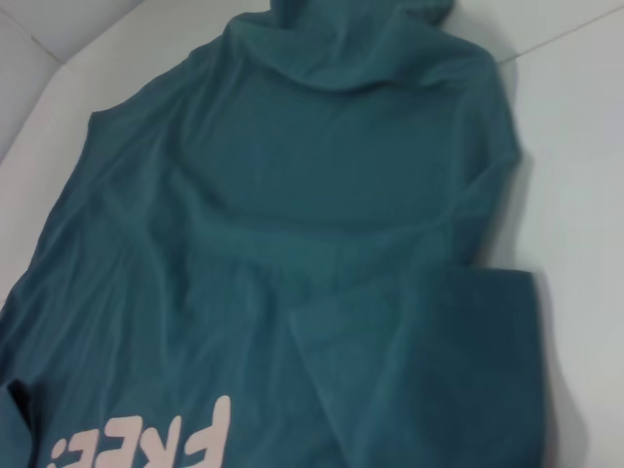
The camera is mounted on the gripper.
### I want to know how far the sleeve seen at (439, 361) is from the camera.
24.5 cm

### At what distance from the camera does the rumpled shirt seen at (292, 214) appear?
38.0 cm

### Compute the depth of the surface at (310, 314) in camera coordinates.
31.6 cm

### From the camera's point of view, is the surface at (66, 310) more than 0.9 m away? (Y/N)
N

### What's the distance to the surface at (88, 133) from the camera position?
73.4 cm

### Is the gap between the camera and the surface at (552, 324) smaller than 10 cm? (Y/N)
N

